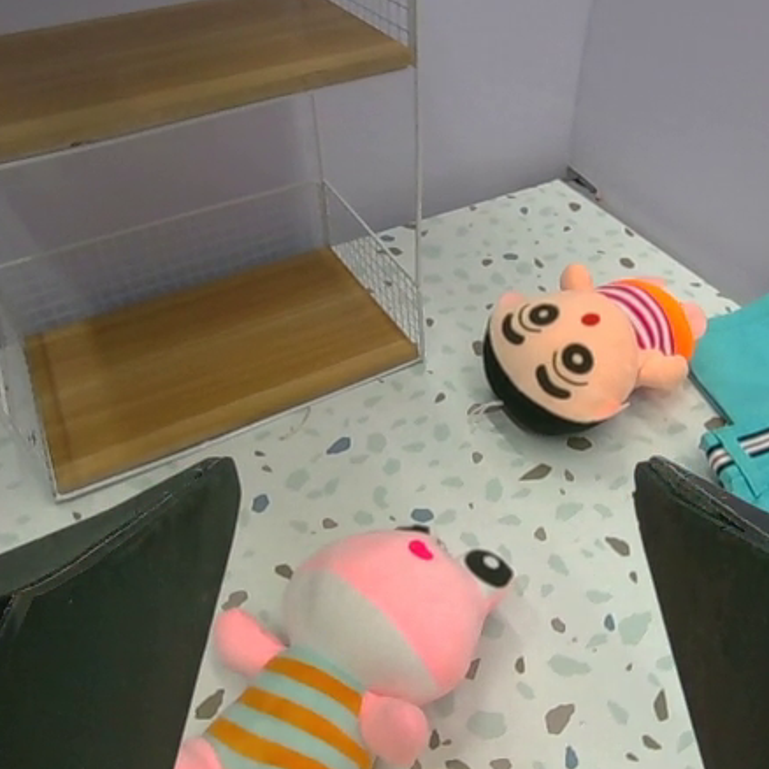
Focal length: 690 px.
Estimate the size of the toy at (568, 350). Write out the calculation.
Actual span ≈ 16.6 cm
Opposite edges: (491, 387), (677, 299)
Span in the image = sqrt((677 - 491)^2 + (387 - 299)^2) = 206 px
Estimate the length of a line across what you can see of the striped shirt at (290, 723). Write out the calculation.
Actual span ≈ 7.3 cm
Opposite edges: (213, 723), (359, 723)
Span in the image = 359 - 213 = 146 px
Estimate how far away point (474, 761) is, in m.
0.367
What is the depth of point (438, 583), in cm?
35.1
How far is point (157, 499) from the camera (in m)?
0.115
